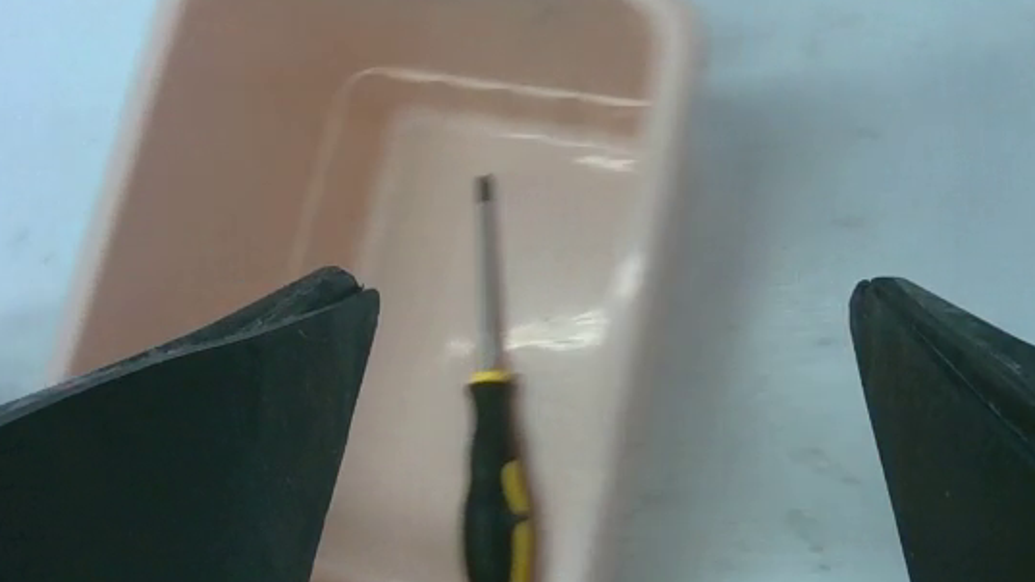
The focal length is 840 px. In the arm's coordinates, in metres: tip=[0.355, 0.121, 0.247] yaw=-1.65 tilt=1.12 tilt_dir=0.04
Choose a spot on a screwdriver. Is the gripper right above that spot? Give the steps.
Screwdriver: pixel (490, 403)
Spot straight below the gripper: (749, 347)
Error right in the picture: about -0.121 m
Error up in the picture: about -0.025 m
Picture right, in the arm's axes = (cos(yaw), sin(yaw)) = (cos(-1.65), sin(-1.65)) = (-0.079, -0.997)
Picture up, in the arm's axes = (-sin(yaw), cos(yaw)) = (0.997, -0.079)
Move = error right * picture right + error up * picture up = -0.121 * (-0.079, -0.997) + (-0.025) * (0.997, -0.079) = (-0.015, 0.123) m
New position = tip + move = (0.355, 0.121) + (-0.015, 0.123) = (0.340, 0.244) m
Distance to move = sqrt((-0.015)^2 + 0.123^2) = 0.124 m
Lined up (within 0.02 m)? 0.124 >= 0.02, so no
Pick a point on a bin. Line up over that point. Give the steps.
Bin: pixel (432, 18)
Spot straight below the gripper: (749, 347)
Error right in the picture: about -0.111 m
Error up in the picture: about 0.128 m
Picture right, in the arm's axes = (cos(yaw), sin(yaw)) = (cos(-1.65), sin(-1.65)) = (-0.079, -0.997)
Picture up, in the arm's axes = (-sin(yaw), cos(yaw)) = (0.997, -0.079)
Move = error right * picture right + error up * picture up = -0.111 * (-0.079, -0.997) + 0.128 * (0.997, -0.079) = (0.136, 0.101) m
New position = tip + move = (0.355, 0.121) + (0.136, 0.101) = (0.491, 0.222) m
Distance to move = sqrt(0.136^2 + 0.101^2) = 0.169 m
Already lined up (within 0.02 m)? 0.169 >= 0.02, so no
